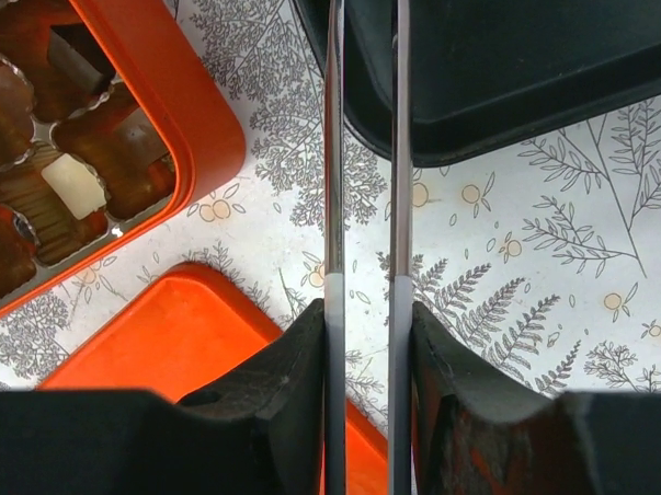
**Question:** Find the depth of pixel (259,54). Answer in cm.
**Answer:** 20.7 centimeters.

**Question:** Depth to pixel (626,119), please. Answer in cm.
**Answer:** 18.7 centimeters.

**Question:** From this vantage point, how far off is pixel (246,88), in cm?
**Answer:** 21.3 centimeters.

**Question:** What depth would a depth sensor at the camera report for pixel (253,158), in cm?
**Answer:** 22.5 centimeters.

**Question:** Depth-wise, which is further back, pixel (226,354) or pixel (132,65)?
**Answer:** Pixel (226,354).

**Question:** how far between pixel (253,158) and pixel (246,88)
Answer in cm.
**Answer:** 3.1 centimeters.

